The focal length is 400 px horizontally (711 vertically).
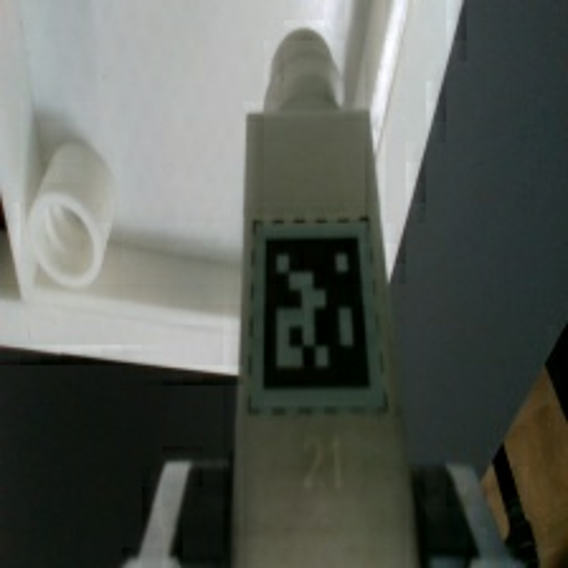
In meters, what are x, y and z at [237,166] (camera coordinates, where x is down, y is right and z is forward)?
(-0.033, -0.027, 0.210)

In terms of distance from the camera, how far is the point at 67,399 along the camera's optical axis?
27.9cm

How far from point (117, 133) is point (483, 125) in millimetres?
188

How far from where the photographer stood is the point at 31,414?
0.284 m

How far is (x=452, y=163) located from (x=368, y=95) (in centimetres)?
6.6

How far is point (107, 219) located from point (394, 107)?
0.461 feet

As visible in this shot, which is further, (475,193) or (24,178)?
(475,193)

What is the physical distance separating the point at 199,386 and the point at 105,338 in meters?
0.079

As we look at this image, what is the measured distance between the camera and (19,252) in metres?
0.194

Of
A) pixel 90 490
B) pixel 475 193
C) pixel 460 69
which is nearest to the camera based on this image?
pixel 460 69

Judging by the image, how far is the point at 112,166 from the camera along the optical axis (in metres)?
0.206

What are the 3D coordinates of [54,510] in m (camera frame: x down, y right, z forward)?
(0.108, -0.194, 0.334)

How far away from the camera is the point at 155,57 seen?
186 millimetres

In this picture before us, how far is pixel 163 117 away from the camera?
19.8 cm

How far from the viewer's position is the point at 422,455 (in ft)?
1.082

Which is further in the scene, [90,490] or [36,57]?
[90,490]

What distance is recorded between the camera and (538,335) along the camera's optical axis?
281mm

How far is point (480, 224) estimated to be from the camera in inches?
9.41

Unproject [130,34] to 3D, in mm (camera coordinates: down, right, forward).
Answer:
(-62, -71, 182)

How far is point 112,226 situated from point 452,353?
0.225 m

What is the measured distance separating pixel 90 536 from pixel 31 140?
23.2cm

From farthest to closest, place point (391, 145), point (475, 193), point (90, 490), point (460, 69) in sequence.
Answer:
point (90, 490), point (475, 193), point (460, 69), point (391, 145)

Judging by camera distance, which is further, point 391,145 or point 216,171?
point 216,171
